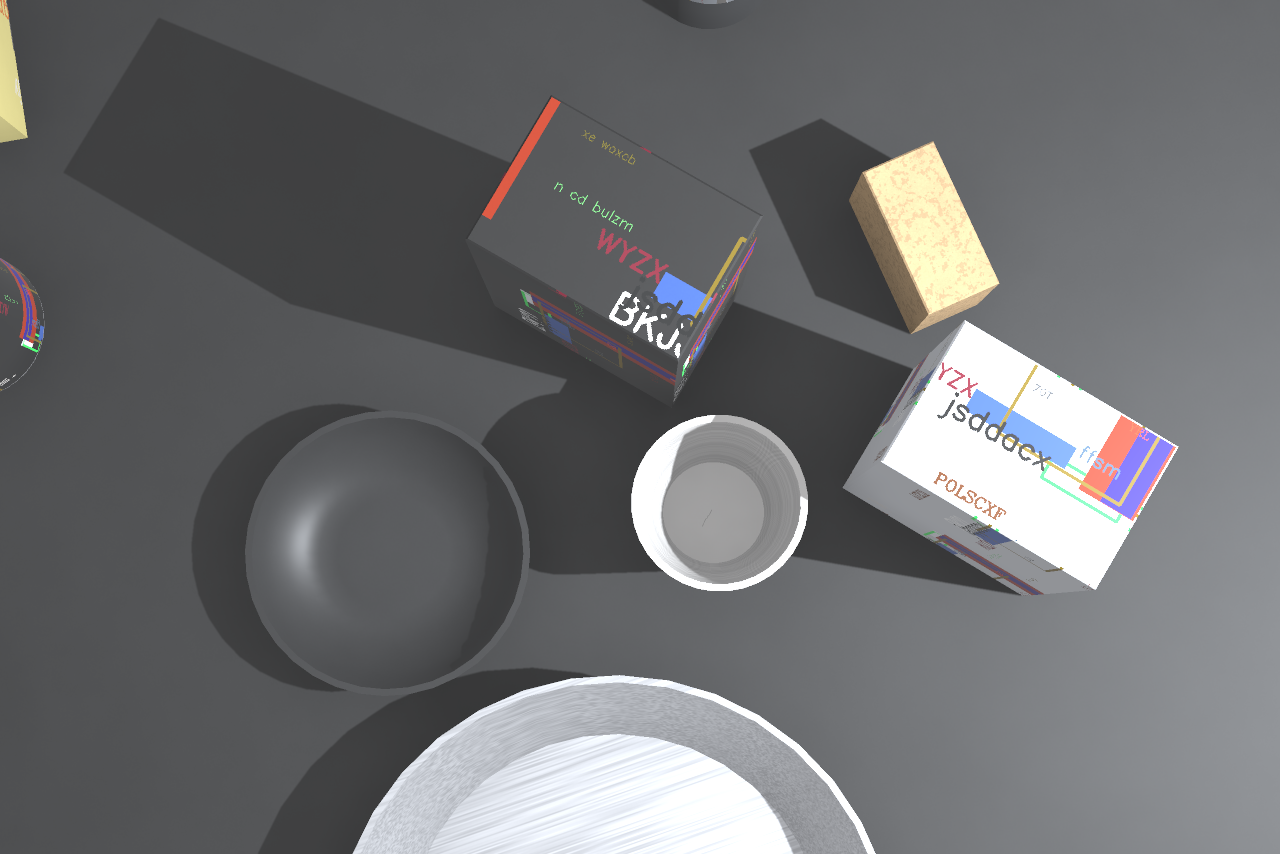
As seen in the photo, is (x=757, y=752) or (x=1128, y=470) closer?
(x=1128, y=470)

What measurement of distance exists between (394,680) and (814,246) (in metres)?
0.273

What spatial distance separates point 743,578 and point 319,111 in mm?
298

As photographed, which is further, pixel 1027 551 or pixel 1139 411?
pixel 1139 411

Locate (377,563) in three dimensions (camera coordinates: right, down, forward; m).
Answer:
(-0.118, 0.061, 0.959)

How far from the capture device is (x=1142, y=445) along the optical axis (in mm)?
812

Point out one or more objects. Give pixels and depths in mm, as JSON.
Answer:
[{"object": "box", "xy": [612, 250], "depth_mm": 805}]

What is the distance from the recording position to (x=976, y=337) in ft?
2.677

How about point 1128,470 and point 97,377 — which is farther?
point 97,377

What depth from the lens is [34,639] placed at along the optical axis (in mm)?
959

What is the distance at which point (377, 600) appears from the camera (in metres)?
0.957

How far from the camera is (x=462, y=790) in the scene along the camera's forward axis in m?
0.943

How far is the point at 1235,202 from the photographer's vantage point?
97.8 cm

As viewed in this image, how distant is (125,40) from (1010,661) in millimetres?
495

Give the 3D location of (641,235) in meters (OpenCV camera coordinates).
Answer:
(0.001, -0.072, 0.806)

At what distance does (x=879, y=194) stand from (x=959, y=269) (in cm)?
4.7

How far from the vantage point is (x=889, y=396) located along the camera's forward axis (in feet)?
3.182

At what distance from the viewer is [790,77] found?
98.4 centimetres
